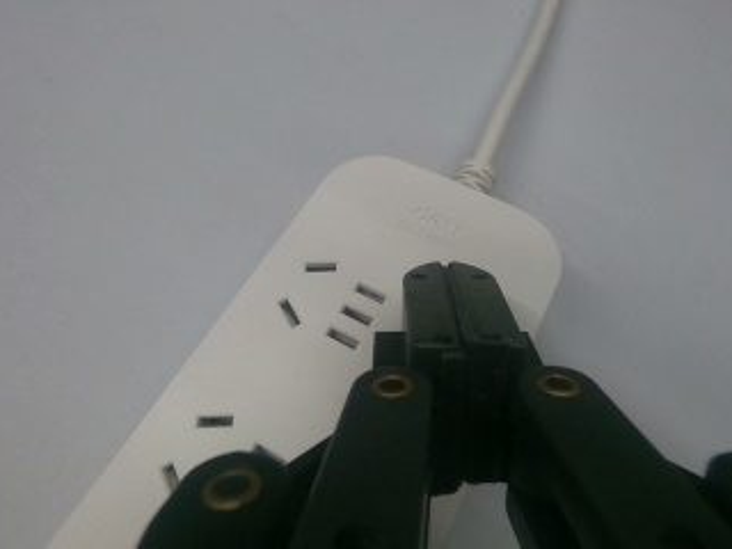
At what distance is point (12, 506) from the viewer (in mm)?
130

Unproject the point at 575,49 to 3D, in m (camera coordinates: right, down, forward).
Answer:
(0.086, -0.092, 0.198)

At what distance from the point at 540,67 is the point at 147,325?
17.2 centimetres

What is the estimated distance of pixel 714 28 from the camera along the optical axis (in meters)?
0.201

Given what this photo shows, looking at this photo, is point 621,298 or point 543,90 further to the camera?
point 543,90

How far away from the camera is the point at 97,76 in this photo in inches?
8.04

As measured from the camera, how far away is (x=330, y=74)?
0.198m

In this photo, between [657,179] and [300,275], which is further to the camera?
[657,179]

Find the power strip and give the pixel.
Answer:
(364, 332)

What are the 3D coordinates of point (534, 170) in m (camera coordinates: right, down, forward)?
(0.059, -0.036, 0.171)

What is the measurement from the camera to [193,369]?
111 millimetres

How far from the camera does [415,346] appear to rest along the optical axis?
74 mm

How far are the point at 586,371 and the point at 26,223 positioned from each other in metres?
0.185

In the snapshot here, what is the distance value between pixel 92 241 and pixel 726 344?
19.9cm

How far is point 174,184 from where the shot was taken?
17.6cm

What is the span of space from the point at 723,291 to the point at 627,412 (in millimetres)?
52

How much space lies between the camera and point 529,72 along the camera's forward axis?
7.31 inches

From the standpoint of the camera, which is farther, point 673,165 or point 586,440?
point 673,165
